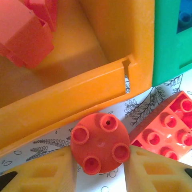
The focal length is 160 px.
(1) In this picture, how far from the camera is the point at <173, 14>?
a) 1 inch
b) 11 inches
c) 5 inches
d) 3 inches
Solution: d
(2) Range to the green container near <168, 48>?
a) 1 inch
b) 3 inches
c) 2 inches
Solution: b
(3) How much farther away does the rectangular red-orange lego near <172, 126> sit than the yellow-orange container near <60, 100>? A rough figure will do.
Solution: 1 inch
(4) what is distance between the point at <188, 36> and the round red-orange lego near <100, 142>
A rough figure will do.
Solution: 3 inches
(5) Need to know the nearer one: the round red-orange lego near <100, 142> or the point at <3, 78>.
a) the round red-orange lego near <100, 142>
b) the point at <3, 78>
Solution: a
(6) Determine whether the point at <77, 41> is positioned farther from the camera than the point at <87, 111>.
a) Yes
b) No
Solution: a
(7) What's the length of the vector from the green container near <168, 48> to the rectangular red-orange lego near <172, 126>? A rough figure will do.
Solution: 2 inches
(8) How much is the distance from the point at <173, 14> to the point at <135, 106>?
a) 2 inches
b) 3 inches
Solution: b
